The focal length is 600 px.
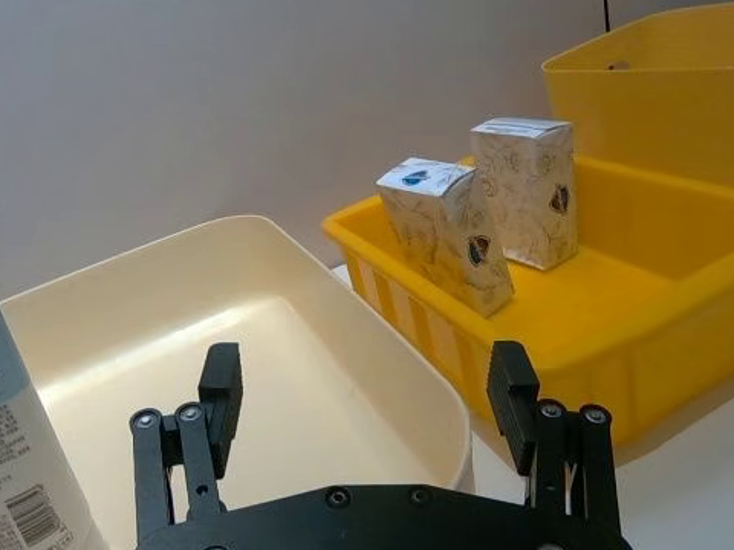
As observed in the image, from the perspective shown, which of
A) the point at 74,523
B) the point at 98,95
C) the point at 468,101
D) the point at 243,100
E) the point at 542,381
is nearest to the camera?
the point at 542,381

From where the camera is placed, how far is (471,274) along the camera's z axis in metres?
0.37

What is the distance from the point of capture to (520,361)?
6.86 inches

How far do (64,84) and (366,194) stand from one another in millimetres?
248

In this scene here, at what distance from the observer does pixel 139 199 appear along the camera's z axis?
44.3 cm

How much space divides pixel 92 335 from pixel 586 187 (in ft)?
1.24

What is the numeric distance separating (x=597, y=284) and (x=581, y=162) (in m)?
0.09

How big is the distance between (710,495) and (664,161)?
266mm

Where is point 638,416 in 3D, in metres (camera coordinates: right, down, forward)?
(0.125, 0.065, 0.283)

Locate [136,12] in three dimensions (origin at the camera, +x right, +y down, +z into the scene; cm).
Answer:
(-15.8, -18.0, 39.8)

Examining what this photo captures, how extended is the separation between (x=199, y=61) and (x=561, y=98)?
0.941 feet

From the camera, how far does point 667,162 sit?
440 millimetres

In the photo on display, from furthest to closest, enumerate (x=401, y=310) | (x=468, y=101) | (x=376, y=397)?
(x=468, y=101)
(x=401, y=310)
(x=376, y=397)

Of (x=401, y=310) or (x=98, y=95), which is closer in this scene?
(x=401, y=310)

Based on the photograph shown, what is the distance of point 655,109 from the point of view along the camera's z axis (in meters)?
0.42

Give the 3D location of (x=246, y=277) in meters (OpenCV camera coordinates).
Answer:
(-0.096, 0.002, 0.481)

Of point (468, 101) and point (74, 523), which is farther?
point (468, 101)

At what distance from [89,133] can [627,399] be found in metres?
0.38

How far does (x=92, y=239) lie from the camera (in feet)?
1.44

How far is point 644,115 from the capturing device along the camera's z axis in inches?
17.05

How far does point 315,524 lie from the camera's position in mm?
124

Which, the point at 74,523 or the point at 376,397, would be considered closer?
the point at 74,523

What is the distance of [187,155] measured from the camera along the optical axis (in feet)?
1.46
